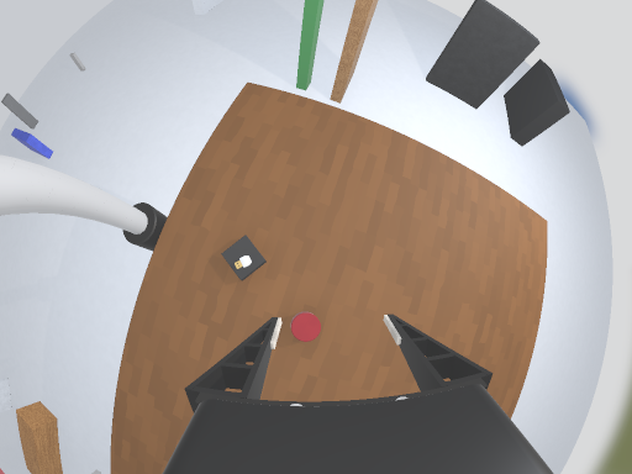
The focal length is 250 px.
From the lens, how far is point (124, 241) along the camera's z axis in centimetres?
125.1

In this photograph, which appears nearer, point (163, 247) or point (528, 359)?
point (163, 247)

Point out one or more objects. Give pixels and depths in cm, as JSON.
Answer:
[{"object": "cylinder", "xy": [305, 326], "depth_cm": 42.0}, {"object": "USB stick", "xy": [243, 262], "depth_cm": 43.1}]

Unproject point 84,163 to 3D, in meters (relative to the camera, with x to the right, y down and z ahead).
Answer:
(-1.787, -0.567, 1.309)

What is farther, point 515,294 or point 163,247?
point 515,294

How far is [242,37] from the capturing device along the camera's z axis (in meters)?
1.717

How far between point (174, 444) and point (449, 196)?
0.855 m

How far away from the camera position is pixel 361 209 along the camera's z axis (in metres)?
0.511

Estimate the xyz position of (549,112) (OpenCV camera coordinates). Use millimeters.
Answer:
(2039, -1081, 1329)

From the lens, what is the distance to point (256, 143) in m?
0.516

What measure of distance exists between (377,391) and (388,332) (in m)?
0.128

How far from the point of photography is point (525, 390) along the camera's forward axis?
52.29 inches

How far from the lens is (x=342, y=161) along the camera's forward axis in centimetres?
53.0

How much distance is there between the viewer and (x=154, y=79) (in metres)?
1.528

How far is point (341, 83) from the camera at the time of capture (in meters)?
1.440

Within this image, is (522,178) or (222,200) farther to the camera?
(522,178)

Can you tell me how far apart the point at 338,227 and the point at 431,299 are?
251 mm

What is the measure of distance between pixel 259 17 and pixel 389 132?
2426 mm
